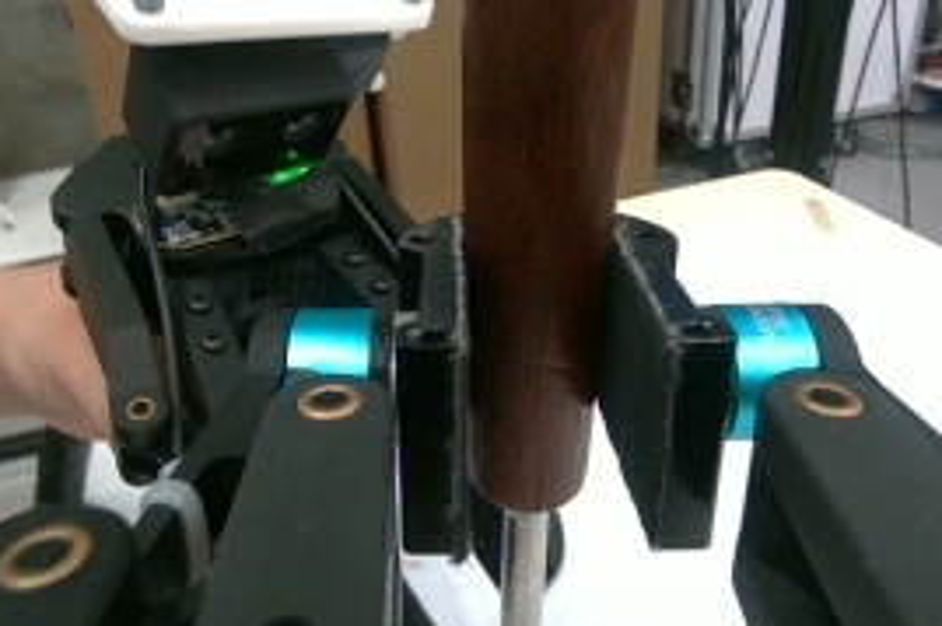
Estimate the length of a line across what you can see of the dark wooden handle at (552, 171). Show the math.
Physical size ≈ 1.7 cm
Edge pixels: (467, 171), (614, 171)
Size in the image = 614 - 467 = 147 px
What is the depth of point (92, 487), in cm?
38.6
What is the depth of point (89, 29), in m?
1.626
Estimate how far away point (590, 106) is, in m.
0.083
